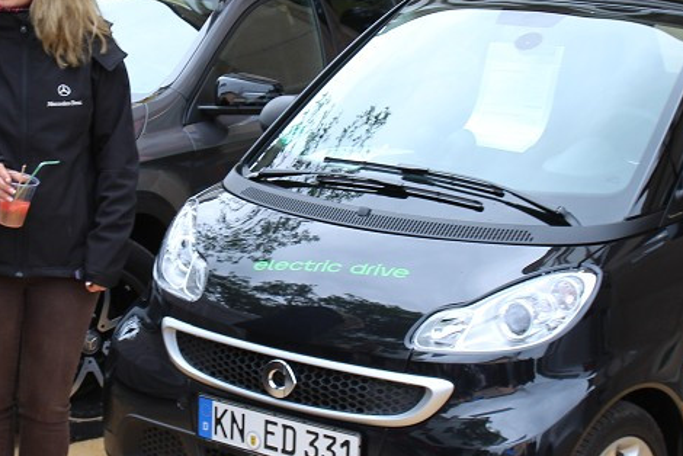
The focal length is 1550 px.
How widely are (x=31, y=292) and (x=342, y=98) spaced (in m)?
1.42

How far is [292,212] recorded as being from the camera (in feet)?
14.9

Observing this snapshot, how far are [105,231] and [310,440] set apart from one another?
763 mm

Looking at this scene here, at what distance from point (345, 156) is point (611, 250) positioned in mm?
989

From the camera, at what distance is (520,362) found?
393 cm

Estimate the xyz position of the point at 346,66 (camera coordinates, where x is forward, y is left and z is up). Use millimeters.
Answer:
(5216, -17, 545)

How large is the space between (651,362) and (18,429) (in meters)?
1.74

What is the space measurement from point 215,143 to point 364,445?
2.24 metres

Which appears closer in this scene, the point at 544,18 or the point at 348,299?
the point at 348,299

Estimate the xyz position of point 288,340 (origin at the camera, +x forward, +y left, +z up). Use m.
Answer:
(4.12, 0.14, -0.30)

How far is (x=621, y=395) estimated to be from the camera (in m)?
4.04

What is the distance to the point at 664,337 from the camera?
13.8 feet

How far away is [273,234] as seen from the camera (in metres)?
4.46

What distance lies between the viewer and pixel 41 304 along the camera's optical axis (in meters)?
4.08

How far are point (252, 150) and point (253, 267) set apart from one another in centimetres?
78

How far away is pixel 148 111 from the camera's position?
5.85m

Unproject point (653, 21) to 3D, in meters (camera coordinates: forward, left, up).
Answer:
(4.82, -0.96, 0.64)

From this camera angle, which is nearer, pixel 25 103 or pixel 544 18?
pixel 25 103

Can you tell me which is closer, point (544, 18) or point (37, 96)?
point (37, 96)

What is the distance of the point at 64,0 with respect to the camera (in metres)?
3.97

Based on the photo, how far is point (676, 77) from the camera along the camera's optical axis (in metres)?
4.61
